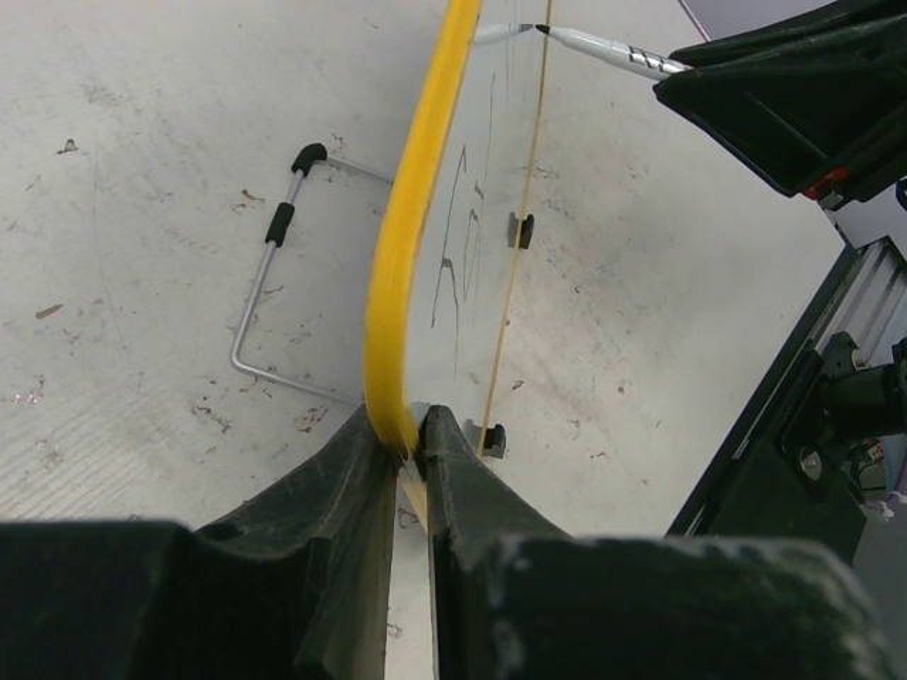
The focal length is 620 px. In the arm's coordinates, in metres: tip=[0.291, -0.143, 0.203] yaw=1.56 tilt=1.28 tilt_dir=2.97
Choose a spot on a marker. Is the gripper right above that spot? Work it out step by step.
Marker: pixel (620, 55)
Going straight down, the gripper lands at: (236, 497)
Offset right in the picture ≈ 0.115 m
Offset up in the picture ≈ 0.189 m
Picture right, in the arm's axes = (cos(yaw), sin(yaw)) = (cos(1.56), sin(1.56)) = (0.011, 1.000)
Picture up, in the arm's axes = (-sin(yaw), cos(yaw)) = (-1.000, 0.011)
Move = offset right · picture right + offset up · picture up = 0.115 · (0.011, 1.000) + 0.189 · (-1.000, 0.011) = (-0.188, 0.117) m
Target = tip + move = (0.291, -0.143) + (-0.188, 0.117) = (0.103, -0.026) m
Length of the move = √((-0.188)² + 0.117²) = 0.221 m
Lined up (within 0.02 m)? 0.221 ≥ 0.02, so no
